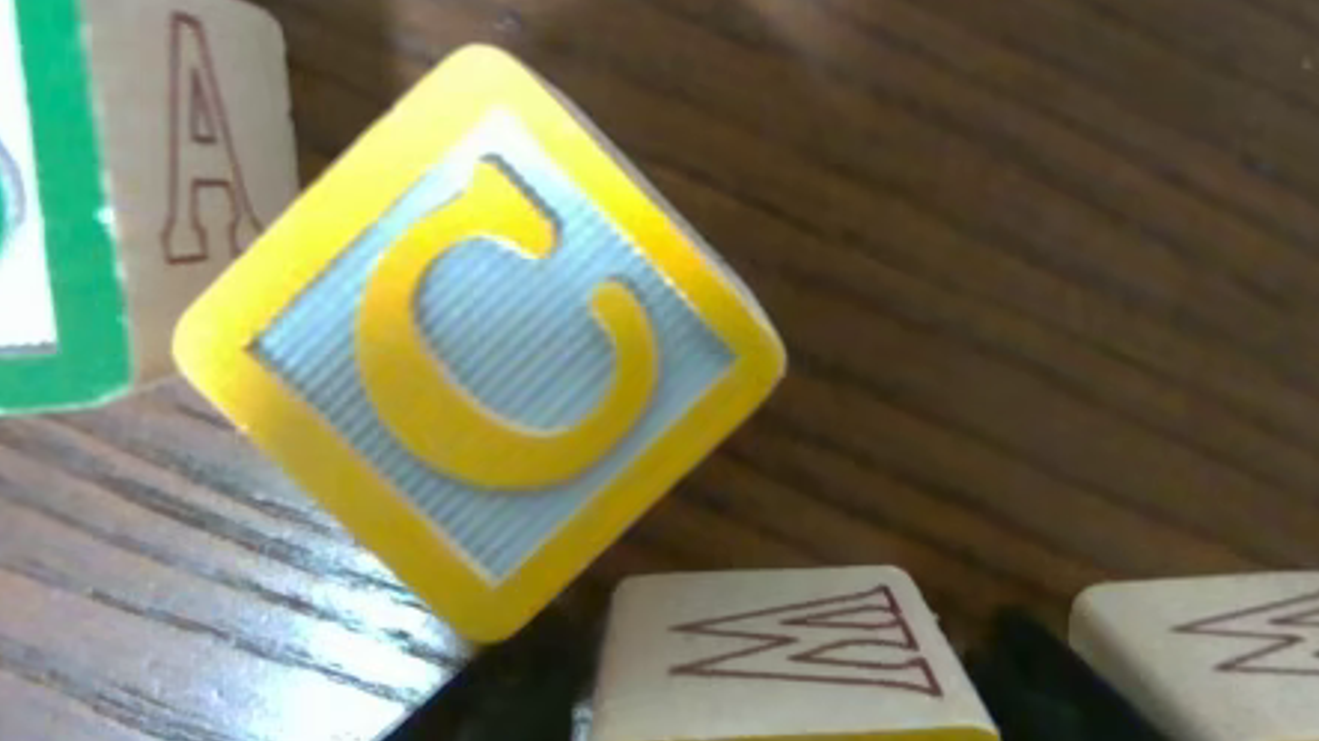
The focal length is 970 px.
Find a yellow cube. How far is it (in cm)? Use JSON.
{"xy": [483, 346], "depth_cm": 6.3}
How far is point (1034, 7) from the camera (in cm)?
9.3
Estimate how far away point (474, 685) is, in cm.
7.5
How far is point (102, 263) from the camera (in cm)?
6.0
